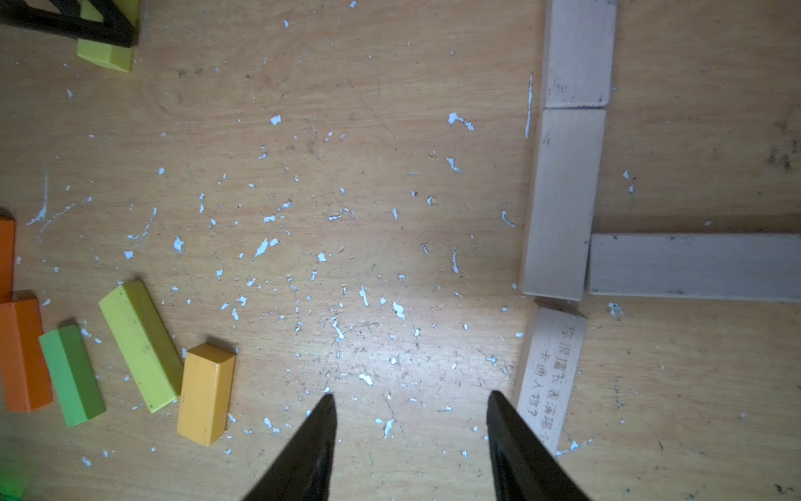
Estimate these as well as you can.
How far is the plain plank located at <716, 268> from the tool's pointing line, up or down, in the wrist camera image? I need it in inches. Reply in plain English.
Shift 0.9 inches up to line up.

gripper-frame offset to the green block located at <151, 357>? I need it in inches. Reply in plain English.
The gripper should go 7.3 inches left, 2.7 inches down and 3.4 inches forward.

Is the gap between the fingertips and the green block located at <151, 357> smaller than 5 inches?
nope

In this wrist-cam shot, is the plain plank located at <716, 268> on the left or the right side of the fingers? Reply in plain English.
From what I can see, right.

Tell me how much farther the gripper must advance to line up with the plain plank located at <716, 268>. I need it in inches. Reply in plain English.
2.0 inches or so.

